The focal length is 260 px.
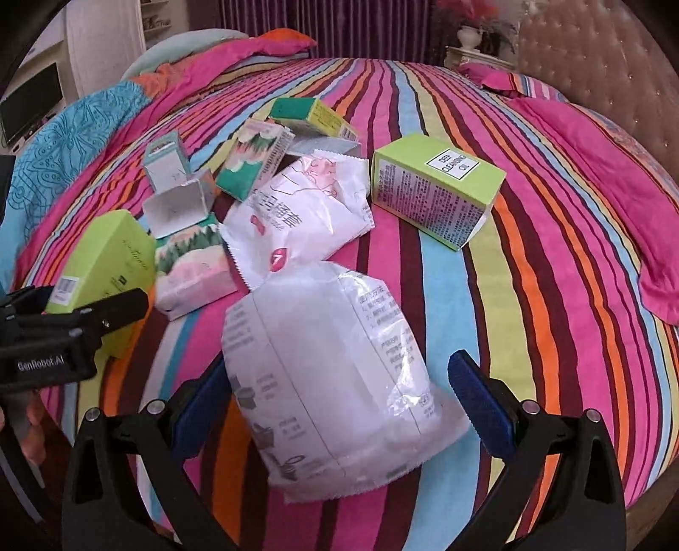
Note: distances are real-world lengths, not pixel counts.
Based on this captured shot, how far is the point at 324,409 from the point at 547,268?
0.631 ft

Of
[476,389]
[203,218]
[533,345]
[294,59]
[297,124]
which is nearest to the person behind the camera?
[476,389]

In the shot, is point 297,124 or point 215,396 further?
point 297,124

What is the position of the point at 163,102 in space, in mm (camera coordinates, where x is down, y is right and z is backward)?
(-446, -455, -415)

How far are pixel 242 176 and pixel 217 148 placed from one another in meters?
0.154

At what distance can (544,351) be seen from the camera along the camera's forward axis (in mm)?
122

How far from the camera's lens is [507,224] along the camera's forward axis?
18.6 centimetres

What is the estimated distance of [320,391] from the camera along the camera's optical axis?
0.081m

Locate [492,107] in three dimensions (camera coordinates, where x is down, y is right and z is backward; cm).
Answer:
(-41.3, 35.3, -44.2)

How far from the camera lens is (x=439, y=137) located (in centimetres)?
28.5

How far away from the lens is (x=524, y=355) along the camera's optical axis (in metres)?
0.122

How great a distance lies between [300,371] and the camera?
3.24 inches

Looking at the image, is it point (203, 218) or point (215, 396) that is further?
point (203, 218)

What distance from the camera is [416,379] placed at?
0.280 ft

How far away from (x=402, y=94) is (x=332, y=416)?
0.553 m

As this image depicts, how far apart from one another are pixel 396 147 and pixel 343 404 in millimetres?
163

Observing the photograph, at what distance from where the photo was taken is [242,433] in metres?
0.104

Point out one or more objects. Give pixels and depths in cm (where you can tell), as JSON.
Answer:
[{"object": "white plastic wrapper", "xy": [327, 373], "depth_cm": 8.2}, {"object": "tufted headboard", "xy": [594, 64]}]
